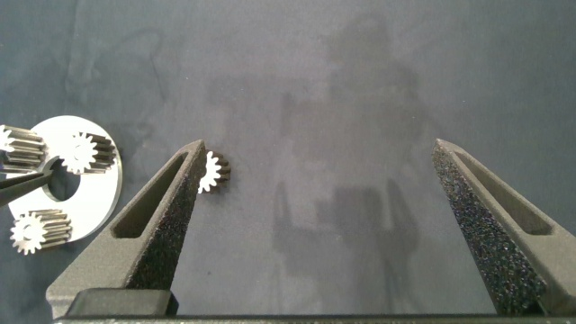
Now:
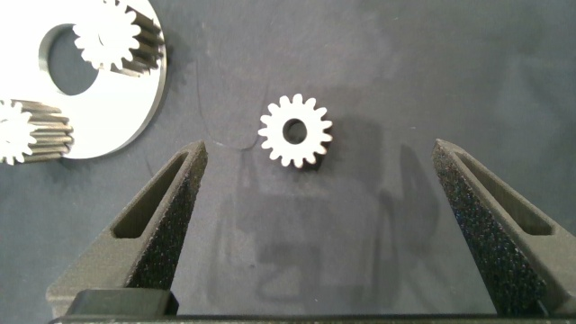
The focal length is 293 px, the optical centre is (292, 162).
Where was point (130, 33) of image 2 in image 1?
[91, 147]
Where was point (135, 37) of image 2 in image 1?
[94, 148]
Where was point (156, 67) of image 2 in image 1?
[113, 163]
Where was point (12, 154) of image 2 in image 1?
[33, 246]
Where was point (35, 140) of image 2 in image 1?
[47, 232]
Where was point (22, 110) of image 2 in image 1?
[36, 215]
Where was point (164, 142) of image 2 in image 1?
hidden
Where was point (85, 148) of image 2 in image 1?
[80, 231]
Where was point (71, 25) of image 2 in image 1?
[58, 156]
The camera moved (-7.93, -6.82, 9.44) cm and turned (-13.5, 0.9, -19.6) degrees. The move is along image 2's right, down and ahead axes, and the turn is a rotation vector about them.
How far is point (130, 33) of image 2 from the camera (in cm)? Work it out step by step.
In image 1: (91, 147)
Lens distortion: small
With the camera's turn undone = (91, 147) rotated by (13.5, -0.9, 19.6) degrees = (100, 2)
Shift in y = 2 - 33 = -31 px
Pixels from centre = 2 - 162 = -160 px
Depth = (focal length × move down - pixels from centre × move ahead) / shift = (293 × (-6.82) - (-160) × 9.44) / (-31) = (-1998.26 - (-1510.4)) / (-31) = -487.86 / (-31) = 15.7 cm
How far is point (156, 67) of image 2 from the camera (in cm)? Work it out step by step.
In image 1: (113, 163)
Lens distortion: small
With the camera's turn undone = (113, 163) rotated by (13.5, -0.9, 19.6) degrees = (120, 28)
Shift in y = 28 - 67 = -39 px
Pixels from centre = 28 - 162 = -134 px
Depth = (focal length × move down - pixels from centre × move ahead) / shift = (293 × (-6.82) - (-134) × 9.44) / (-39) = (-1998.26 - (-1264.96)) / (-39) = -733.3 / (-39) = 18.8 cm
